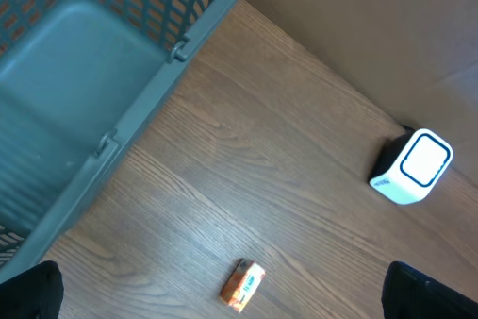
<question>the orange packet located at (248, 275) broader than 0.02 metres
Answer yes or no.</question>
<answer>yes</answer>
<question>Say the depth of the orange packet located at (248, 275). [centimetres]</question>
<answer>Around 47.0 centimetres.</answer>
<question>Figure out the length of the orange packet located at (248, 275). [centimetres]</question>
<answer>Somewhere around 7.4 centimetres.</answer>
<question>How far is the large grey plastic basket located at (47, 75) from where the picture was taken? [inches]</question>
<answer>19.2 inches.</answer>
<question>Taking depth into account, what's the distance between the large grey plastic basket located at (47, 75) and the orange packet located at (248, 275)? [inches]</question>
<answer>I get 17.6 inches.</answer>
